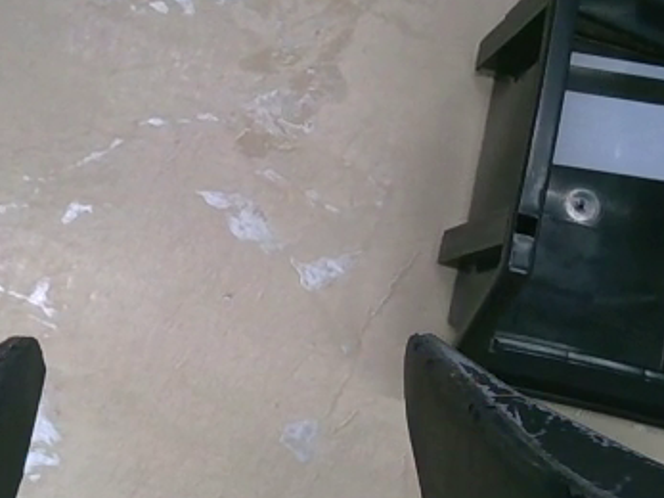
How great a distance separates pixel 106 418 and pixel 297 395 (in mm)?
79

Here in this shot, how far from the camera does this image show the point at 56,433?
0.295 meters

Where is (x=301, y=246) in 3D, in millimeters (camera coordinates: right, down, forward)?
(-14, -1, 322)

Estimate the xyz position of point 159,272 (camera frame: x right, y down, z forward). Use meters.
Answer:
(-0.073, 0.010, 0.309)

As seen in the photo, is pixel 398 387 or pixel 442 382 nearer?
pixel 442 382

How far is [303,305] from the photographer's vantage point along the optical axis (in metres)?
0.319

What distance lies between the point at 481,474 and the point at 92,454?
233 millimetres

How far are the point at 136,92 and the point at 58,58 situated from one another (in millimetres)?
37

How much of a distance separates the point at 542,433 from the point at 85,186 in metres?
0.254

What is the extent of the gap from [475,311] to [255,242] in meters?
0.098

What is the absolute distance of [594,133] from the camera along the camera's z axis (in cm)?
34.8

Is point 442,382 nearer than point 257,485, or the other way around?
point 442,382

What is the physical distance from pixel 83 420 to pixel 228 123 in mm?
139

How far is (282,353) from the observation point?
12.40 inches

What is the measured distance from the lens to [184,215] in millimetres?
314

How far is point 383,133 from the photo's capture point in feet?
1.097

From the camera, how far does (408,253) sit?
1.083 feet

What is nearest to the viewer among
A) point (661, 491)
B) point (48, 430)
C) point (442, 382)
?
point (661, 491)

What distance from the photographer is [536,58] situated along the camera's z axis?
29.7 cm

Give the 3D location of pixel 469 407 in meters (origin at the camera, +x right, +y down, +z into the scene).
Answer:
(0.019, 0.022, 0.107)

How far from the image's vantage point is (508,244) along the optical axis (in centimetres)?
25.9

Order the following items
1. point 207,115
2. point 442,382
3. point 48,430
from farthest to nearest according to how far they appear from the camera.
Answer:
point 207,115
point 48,430
point 442,382
